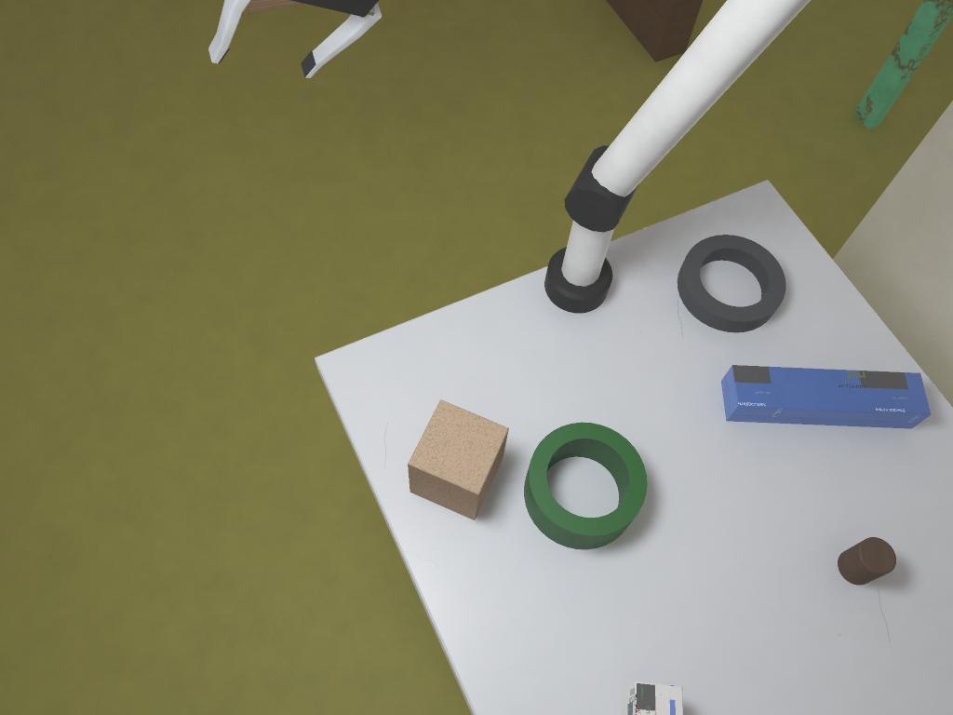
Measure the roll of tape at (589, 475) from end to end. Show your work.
Actual size ≈ 11.7 cm
Edges: (548, 538), (618, 433)
Apparent size = √((618 − 548)² + (538 − 433)²) = 126 px
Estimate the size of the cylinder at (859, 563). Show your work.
Actual size ≈ 5.1 cm
Edges: (840, 574), (891, 548)
Apparent size = √((891 − 840)² + (574 − 548)²) = 57 px
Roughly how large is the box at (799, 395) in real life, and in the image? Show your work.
Actual size ≈ 19.9 cm
Edges: (723, 392), (927, 401)
Apparent size = √((927 − 723)² + (401 − 392)²) = 204 px
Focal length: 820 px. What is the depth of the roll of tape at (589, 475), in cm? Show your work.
Distance = focal length × actual size ÷ apparent size = 820 × 11.7 ÷ 126 = 76.1 cm
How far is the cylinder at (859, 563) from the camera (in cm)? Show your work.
Distance = focal length × actual size ÷ apparent size = 820 × 5.1 ÷ 57 = 73.4 cm
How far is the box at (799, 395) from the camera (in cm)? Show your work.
Distance = focal length × actual size ÷ apparent size = 820 × 19.9 ÷ 204 = 80.0 cm
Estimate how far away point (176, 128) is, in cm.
208.9
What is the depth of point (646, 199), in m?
2.051
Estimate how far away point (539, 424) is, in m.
0.822
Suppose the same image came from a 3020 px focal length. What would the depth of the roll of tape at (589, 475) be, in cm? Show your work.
Distance = focal length × actual size ÷ apparent size = 3020 × 11.7 ÷ 126 = 280.4 cm
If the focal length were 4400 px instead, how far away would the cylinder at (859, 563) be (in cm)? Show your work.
Distance = focal length × actual size ÷ apparent size = 4400 × 5.1 ÷ 57 = 393.7 cm
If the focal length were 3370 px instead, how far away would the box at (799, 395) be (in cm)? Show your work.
Distance = focal length × actual size ÷ apparent size = 3370 × 19.9 ÷ 204 = 328.7 cm
